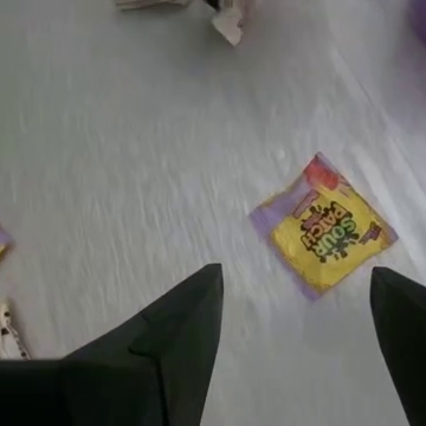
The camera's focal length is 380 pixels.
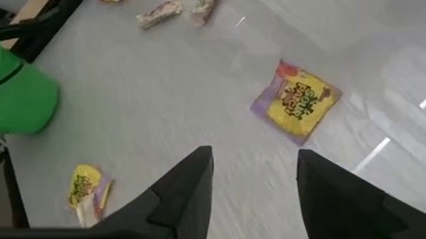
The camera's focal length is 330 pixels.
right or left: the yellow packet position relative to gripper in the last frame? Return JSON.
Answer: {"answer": "right"}
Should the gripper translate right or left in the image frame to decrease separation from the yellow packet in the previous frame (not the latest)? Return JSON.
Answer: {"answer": "right"}
